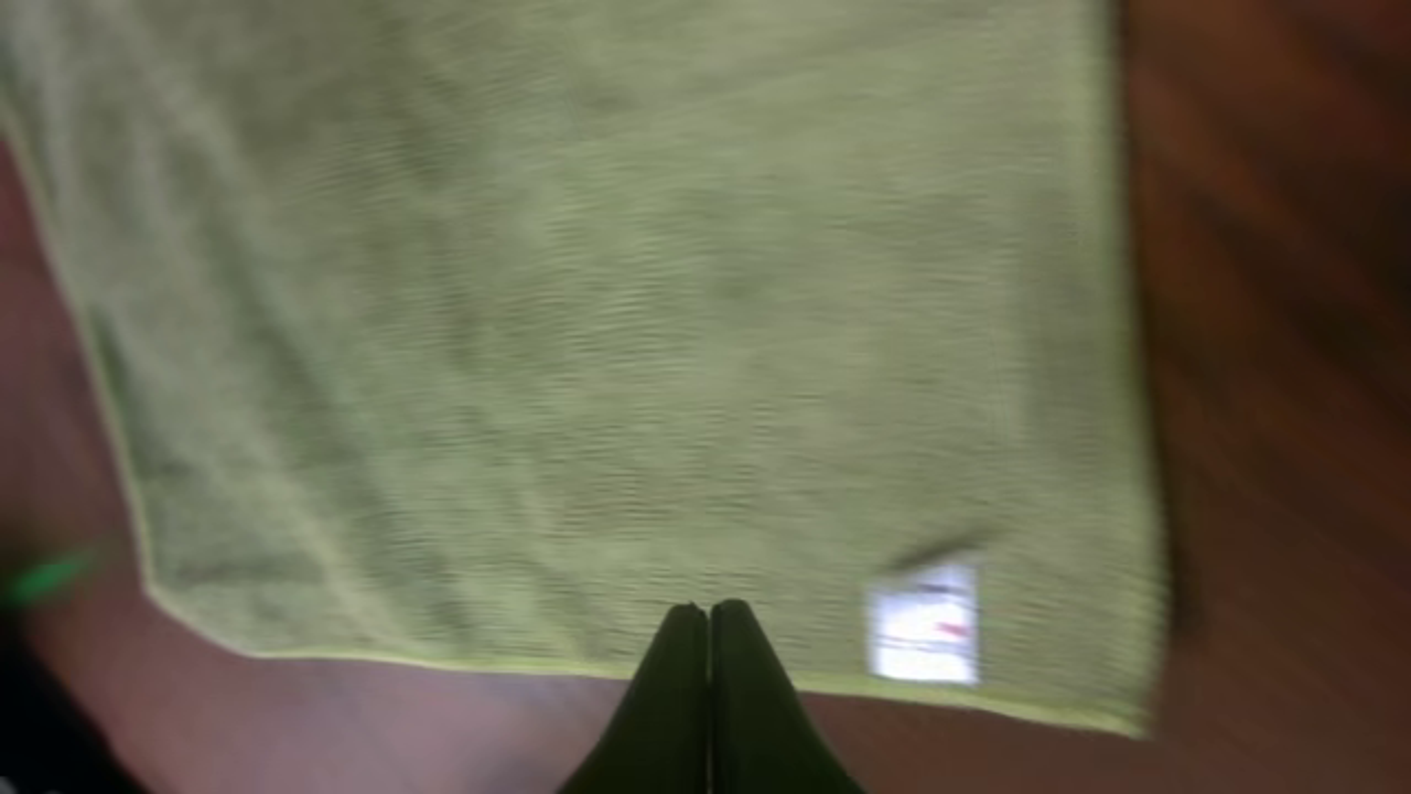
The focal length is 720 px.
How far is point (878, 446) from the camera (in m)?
0.163
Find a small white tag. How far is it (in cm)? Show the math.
Position in the image: (922, 642)
Edge pixels: (871, 621), (977, 621)
Size in pixels = 977 − 871 = 106 px
Real size ≈ 2.4 cm
Distance = focal length × real size ÷ size in pixels = 720 × 2.4 ÷ 106 = 16.3 cm
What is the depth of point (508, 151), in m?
0.176
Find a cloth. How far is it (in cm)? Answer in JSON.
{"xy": [600, 301], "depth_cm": 17.8}
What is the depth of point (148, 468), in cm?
25.7
